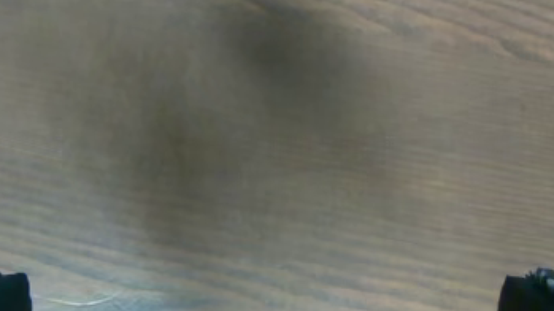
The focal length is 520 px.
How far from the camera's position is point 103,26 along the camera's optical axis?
314 millimetres

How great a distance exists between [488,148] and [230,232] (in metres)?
0.174

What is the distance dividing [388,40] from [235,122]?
119mm

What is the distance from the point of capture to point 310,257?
0.993ft

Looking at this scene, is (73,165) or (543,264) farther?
(543,264)

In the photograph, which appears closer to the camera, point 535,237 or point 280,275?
point 280,275

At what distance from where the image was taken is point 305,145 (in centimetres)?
31.8

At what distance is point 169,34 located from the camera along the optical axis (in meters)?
0.320

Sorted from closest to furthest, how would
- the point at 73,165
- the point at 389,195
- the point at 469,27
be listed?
the point at 73,165 < the point at 389,195 < the point at 469,27

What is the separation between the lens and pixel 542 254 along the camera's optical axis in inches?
12.80

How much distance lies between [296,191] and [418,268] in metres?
0.086

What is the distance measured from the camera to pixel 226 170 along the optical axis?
30.6 centimetres

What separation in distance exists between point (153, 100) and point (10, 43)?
0.093 m

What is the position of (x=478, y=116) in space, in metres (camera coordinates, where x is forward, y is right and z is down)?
(0.341, 0.133, -0.026)

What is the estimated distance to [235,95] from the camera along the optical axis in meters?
0.318

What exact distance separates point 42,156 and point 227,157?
106 millimetres

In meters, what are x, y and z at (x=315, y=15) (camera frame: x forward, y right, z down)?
(0.339, 0.025, -0.094)

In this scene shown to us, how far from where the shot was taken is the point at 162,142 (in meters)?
0.304

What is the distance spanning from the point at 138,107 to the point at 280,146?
8.8 centimetres

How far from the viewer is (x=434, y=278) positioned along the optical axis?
0.311 meters

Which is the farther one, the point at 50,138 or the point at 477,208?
the point at 477,208

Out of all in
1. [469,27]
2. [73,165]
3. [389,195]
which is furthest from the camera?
[469,27]

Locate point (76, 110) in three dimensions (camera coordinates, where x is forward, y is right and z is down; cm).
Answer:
(30.0, -11.8, -2.7)
